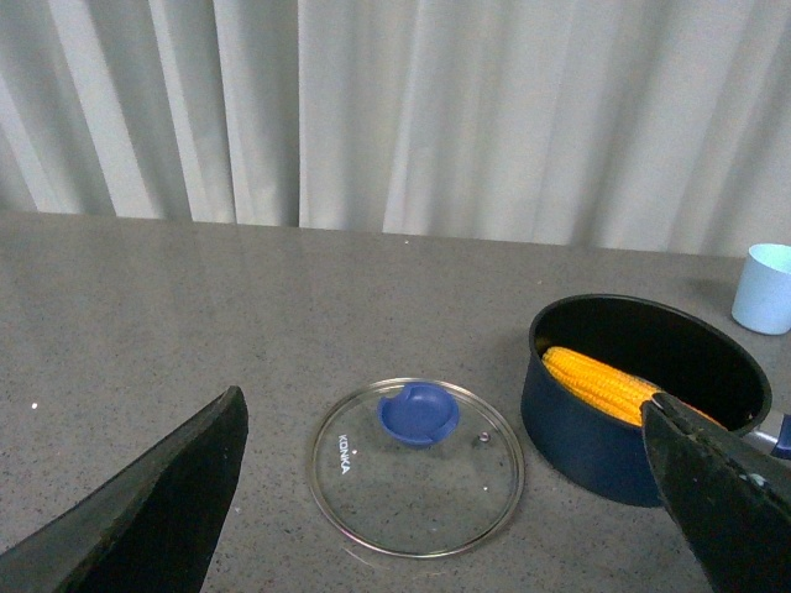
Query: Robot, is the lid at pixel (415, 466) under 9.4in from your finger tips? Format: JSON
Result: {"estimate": false}
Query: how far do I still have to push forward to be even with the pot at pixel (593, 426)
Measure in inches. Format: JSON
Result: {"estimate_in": 6.6}
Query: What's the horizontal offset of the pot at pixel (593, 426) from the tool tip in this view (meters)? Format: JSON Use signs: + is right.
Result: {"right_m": 0.126}
